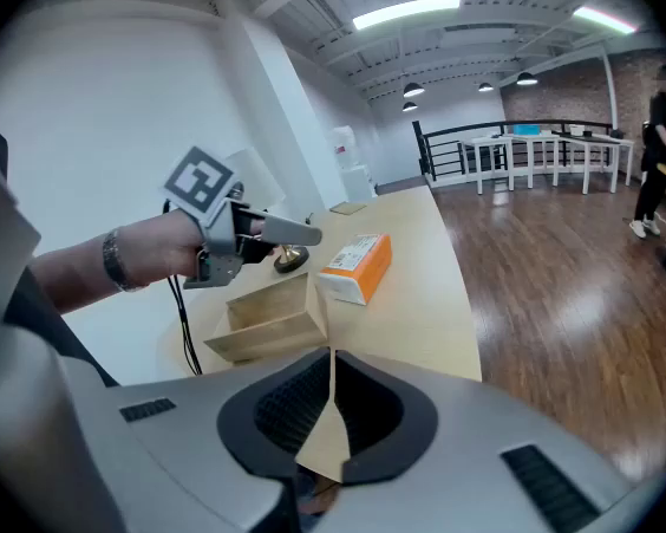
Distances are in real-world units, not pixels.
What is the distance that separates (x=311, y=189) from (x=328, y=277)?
1123mm

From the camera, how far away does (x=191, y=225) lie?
0.15 m

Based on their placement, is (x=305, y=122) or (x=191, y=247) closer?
(x=191, y=247)

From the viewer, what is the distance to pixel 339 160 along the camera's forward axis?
168.8 centimetres

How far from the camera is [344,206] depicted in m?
0.91

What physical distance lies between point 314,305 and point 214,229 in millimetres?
190

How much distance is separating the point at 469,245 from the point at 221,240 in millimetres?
1821

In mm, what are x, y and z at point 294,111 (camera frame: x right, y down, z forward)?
(-294, -1144, 1058)

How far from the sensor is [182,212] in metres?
0.14

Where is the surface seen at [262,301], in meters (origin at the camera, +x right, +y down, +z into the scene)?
(-0.153, 0.077, 0.371)

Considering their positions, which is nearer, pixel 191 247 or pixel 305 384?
pixel 305 384

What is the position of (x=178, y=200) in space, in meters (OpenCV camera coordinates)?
(-0.145, -0.061, 0.132)

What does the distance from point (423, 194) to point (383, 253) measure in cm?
51.7

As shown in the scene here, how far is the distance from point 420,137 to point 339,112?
1825mm

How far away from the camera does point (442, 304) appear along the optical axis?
261mm

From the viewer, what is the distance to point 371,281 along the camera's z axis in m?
0.33

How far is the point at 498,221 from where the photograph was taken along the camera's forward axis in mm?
1442

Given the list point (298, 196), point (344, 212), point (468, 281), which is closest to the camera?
point (344, 212)

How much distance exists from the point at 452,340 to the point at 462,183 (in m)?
3.60

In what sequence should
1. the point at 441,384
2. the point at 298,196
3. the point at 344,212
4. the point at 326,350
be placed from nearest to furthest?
the point at 441,384, the point at 326,350, the point at 344,212, the point at 298,196

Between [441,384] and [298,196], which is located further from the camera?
[298,196]

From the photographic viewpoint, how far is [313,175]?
47.86 inches

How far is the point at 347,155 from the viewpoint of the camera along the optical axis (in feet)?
5.38
